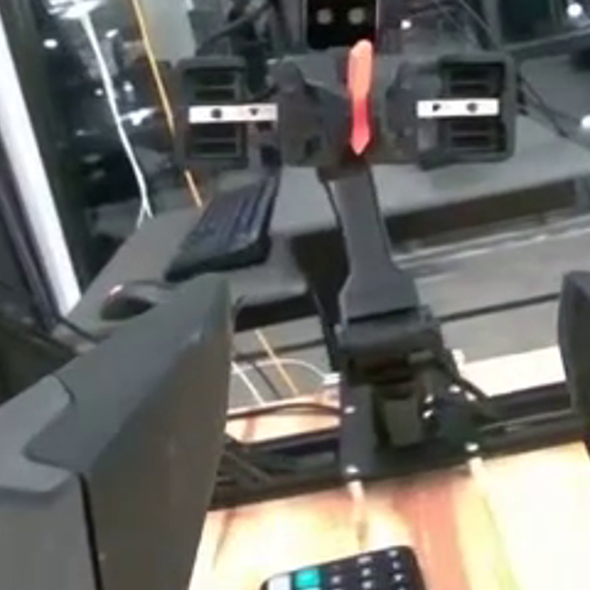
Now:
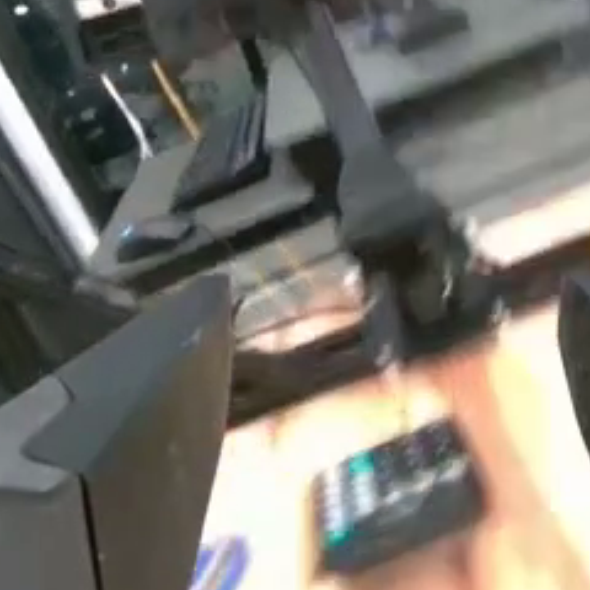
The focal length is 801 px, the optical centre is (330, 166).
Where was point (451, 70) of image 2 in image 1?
[462, 193]
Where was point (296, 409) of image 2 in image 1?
[251, 507]
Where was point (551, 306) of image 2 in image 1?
[525, 450]
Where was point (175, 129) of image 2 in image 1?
[176, 187]
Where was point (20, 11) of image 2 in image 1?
[50, 44]
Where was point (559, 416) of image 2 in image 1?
[518, 568]
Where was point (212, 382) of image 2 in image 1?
on the gripper
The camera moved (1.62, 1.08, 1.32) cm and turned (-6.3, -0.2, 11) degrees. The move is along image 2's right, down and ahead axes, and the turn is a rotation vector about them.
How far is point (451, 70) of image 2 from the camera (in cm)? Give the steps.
Match in image 1: (462, 193)
Lens distortion: small
With the camera's turn undone = (462, 193) rotated by (6.3, 0.2, -11) degrees = (460, 79)
Parallax in x = 460 - 451 = 9 px, too small to triangulate
Depth by eye ≈ 105.2 cm
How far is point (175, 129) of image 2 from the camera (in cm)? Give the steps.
Match in image 1: (176, 187)
Lens distortion: small
With the camera's turn undone = (176, 187) rotated by (6.3, 0.2, -11) degrees = (177, 128)
Parallax in x = 177 - 175 = 2 px, too small to triangulate
Depth by eye ≈ 372.6 cm
